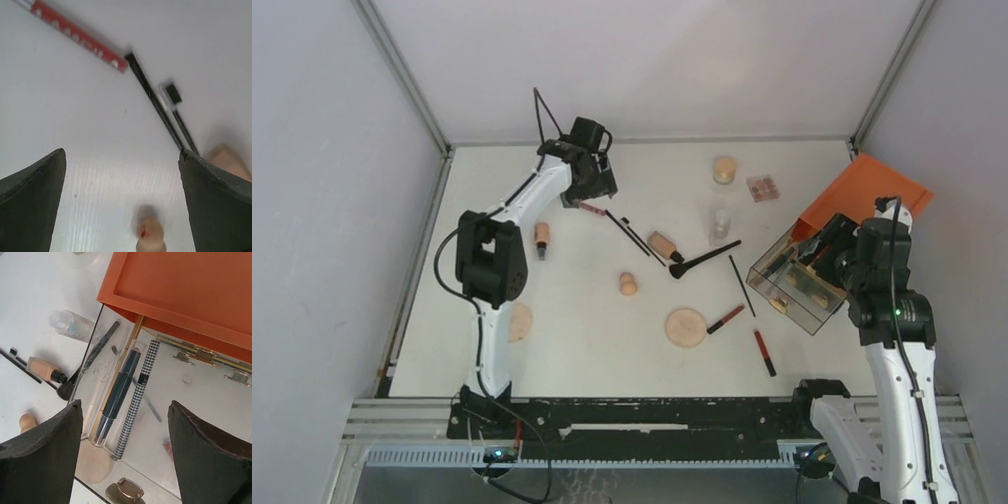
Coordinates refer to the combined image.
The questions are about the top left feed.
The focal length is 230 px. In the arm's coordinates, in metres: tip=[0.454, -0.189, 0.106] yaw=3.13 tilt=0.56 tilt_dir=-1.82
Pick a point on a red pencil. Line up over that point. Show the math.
Red pencil: at (80, 37)
Going straight down, the gripper lands at: (110, 114)
Gap right in the image ≈ -0.026 m
Gap up in the image ≈ 0.076 m
Image right, in the arm's axes = (cos(yaw), sin(yaw)) = (cos(3.13), sin(3.13)) = (-1.000, 0.012)
Image up, in the arm's axes = (-sin(yaw), cos(yaw)) = (-0.012, -1.000)
Move = gap right * image right + gap up * image up = -0.026 * (-1.000, 0.012) + 0.076 * (-0.012, -1.000) = (0.025, -0.076) m
Target = tip + move = (0.454, -0.189) + (0.025, -0.076) = (0.479, -0.265) m
Distance to move = sqrt(0.025^2 + (-0.076)^2) = 0.080 m
Already lined up (within 0.02 m)? 0.080 >= 0.02, so no
